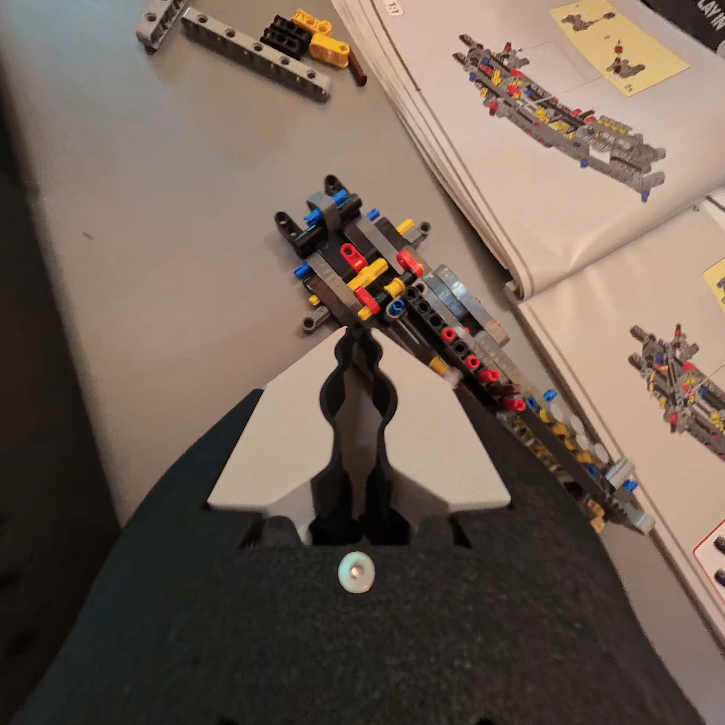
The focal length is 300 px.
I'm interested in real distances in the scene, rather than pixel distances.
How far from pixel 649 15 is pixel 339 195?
0.891 feet

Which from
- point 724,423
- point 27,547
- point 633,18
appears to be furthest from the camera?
point 633,18

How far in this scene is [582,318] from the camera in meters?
0.180

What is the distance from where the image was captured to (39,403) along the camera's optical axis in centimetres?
12.3

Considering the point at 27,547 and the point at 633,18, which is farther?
the point at 633,18

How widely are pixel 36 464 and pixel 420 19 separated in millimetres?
321

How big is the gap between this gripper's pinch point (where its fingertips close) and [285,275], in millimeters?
52

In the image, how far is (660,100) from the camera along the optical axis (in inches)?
7.50

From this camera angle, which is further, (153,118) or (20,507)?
(153,118)

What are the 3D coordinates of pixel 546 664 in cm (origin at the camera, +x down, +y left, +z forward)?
(4.0, -2.4, 4.0)

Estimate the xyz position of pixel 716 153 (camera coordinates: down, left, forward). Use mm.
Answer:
(-125, -212, 182)

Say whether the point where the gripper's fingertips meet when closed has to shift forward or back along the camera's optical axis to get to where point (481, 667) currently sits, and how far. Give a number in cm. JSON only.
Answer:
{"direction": "back", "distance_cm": 11.2}

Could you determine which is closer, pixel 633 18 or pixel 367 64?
pixel 367 64

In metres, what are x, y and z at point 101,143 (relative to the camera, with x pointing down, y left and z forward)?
(-0.113, 0.135, 0.157)

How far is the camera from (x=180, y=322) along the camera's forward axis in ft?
0.492

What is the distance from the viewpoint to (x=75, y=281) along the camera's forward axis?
0.476 feet

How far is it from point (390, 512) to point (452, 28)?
303 millimetres

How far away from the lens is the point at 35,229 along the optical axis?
145 mm

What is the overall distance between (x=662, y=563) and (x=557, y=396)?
0.107 metres

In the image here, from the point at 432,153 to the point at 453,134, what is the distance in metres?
0.020

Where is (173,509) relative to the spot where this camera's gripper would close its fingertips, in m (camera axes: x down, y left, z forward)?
(0.045, 0.038, -0.090)

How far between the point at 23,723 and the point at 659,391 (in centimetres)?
26.4

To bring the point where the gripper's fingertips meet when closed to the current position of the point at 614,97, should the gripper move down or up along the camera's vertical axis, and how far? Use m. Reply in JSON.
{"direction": "up", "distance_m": 0.154}

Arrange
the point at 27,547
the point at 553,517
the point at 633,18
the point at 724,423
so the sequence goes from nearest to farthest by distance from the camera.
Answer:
the point at 553,517 → the point at 27,547 → the point at 724,423 → the point at 633,18

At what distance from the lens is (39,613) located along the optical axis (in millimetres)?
108

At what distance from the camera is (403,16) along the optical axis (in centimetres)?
19.8

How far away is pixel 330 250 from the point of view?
0.156m
